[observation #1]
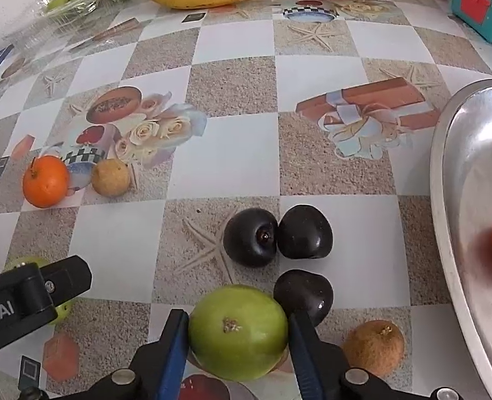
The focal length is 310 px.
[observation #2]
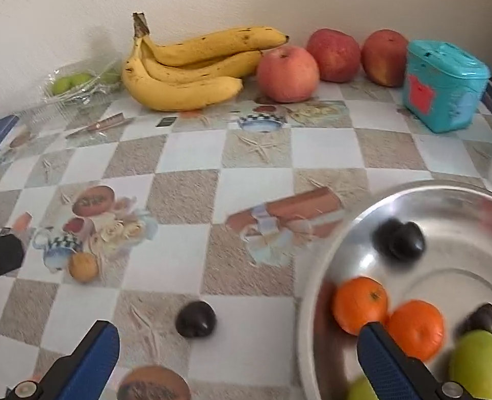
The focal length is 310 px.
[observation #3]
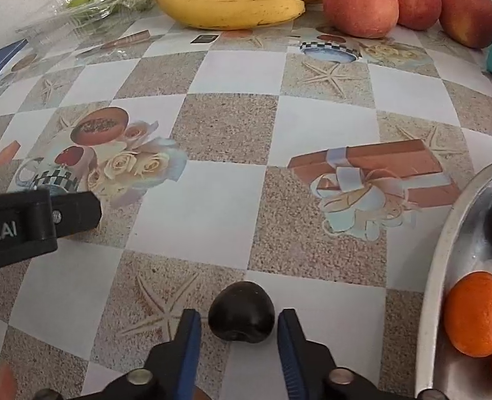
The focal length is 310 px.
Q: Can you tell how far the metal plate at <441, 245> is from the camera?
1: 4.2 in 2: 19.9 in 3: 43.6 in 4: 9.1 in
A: 1: 4.2 in
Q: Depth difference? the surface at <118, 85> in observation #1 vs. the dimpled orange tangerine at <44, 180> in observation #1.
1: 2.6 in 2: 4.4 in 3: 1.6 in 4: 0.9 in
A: 1: 2.6 in
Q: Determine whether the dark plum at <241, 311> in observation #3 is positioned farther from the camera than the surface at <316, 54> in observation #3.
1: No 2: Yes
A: 1: No
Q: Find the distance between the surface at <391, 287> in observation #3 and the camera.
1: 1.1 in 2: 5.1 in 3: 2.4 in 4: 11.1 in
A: 2: 5.1 in
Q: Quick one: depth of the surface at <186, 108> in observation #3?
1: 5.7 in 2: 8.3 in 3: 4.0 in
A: 2: 8.3 in
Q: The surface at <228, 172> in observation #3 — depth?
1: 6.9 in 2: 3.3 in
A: 1: 6.9 in
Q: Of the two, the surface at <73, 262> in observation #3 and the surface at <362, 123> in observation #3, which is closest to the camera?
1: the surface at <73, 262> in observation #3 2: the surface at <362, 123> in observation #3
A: 1: the surface at <73, 262> in observation #3
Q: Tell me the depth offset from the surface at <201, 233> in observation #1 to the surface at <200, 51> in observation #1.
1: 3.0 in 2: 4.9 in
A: 1: 3.0 in
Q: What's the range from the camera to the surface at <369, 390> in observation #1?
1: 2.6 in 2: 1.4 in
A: 1: 2.6 in
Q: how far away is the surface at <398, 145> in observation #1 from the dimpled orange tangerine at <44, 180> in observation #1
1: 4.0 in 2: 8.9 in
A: 2: 8.9 in
